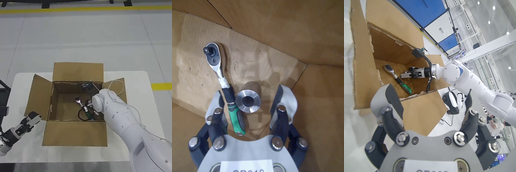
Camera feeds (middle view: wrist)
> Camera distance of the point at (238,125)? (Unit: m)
0.164 metres
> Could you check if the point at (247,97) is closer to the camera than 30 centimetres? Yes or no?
yes
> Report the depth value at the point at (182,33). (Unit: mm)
130 millimetres
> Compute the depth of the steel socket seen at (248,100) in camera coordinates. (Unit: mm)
117 millimetres
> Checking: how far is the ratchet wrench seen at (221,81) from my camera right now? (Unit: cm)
13.8 centimetres
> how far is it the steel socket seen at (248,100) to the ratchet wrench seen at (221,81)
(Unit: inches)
2.5 inches
